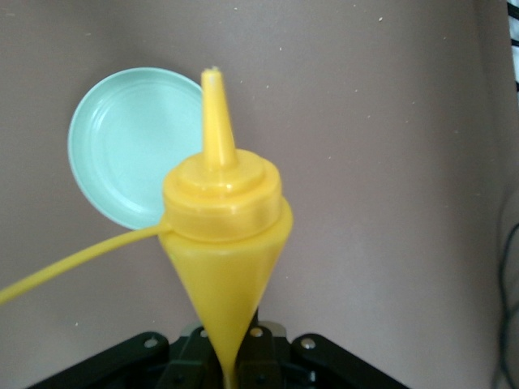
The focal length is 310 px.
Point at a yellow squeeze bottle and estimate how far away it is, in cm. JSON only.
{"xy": [228, 216], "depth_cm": 12.6}
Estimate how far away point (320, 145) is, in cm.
41.3
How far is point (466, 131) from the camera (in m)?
0.417
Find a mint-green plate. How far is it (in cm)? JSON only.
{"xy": [135, 125], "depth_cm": 39.1}
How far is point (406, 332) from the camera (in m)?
0.485
